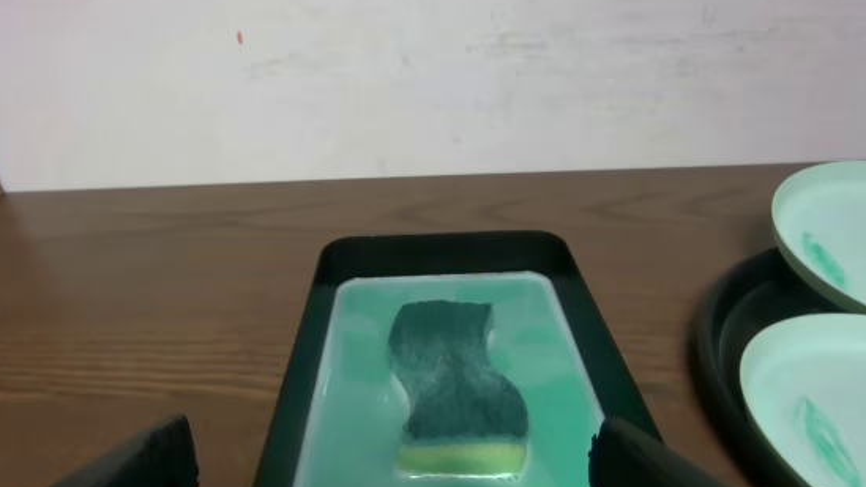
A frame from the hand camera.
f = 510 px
Query: Suppose the robot wants the white plate at 819,358 to leave its view as fast as possible. Should it rotate the camera right or left?
Result: Left
Query: Of the two upright gridlines in a rule-of-thirds overlay, which one, right or left, is closer to the white plate at 819,358?
Result: Right
